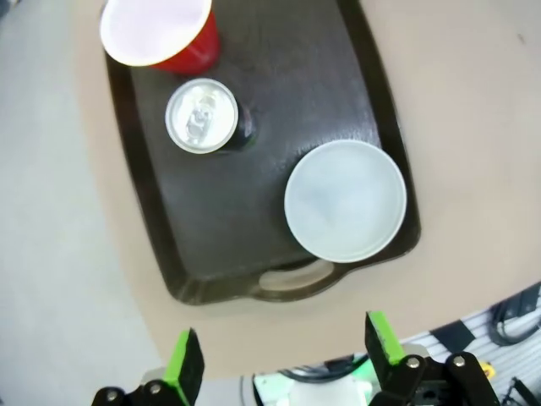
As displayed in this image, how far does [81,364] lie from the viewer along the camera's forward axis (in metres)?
0.714

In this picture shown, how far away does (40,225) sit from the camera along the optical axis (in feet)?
2.002

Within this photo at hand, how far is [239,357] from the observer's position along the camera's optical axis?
1.187 feet

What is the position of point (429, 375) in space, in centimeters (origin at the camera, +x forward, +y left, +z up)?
(8.5, -5.5, -5.8)

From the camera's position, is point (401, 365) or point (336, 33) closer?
point (401, 365)

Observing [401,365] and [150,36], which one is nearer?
[401,365]

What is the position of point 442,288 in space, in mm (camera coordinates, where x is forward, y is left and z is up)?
(335, -217, -102)

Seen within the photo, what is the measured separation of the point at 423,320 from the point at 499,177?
0.679ft

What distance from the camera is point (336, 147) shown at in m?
0.266

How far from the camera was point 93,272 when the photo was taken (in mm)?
623

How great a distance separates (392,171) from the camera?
264 millimetres

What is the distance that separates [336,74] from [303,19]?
72 millimetres

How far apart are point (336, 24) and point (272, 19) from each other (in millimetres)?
70

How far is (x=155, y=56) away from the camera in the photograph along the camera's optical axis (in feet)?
0.661

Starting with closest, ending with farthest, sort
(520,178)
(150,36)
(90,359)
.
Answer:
(150,36)
(520,178)
(90,359)

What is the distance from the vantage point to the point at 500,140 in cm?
30.1

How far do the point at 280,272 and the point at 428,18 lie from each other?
353 mm

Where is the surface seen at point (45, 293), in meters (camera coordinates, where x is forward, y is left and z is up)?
(0.652, 0.611, -0.232)

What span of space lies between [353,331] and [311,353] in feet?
0.196

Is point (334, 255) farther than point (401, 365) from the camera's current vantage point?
Yes

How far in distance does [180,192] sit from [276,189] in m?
0.106

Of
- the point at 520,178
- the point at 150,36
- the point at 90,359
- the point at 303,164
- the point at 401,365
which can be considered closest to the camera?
the point at 401,365

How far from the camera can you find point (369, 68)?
0.942ft
